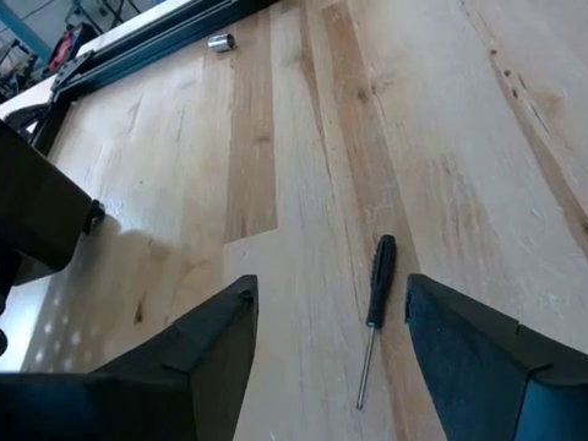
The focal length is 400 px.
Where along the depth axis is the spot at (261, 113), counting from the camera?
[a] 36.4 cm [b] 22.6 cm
[a] 36.4 cm
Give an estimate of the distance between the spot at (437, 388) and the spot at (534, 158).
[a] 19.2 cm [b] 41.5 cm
[a] 19.2 cm
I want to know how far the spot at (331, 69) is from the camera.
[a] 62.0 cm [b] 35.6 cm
[b] 35.6 cm
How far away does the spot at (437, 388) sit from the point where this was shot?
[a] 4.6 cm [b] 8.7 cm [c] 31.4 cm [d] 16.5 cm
[b] 8.7 cm
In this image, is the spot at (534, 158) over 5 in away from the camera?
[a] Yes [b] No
[a] Yes
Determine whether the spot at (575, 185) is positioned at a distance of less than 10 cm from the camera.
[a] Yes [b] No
[b] No
